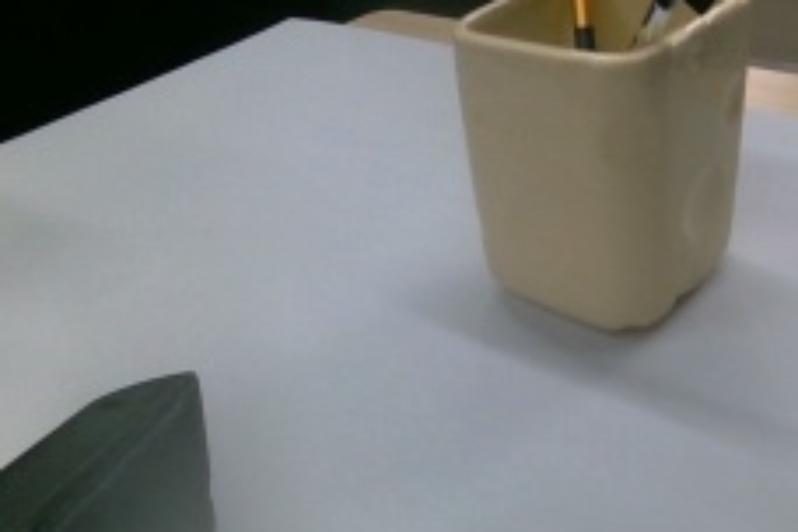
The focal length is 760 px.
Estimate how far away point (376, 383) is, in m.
0.293
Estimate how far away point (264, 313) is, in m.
0.338
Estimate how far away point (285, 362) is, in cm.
30.9
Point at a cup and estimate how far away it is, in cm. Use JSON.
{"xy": [600, 127], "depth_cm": 23.4}
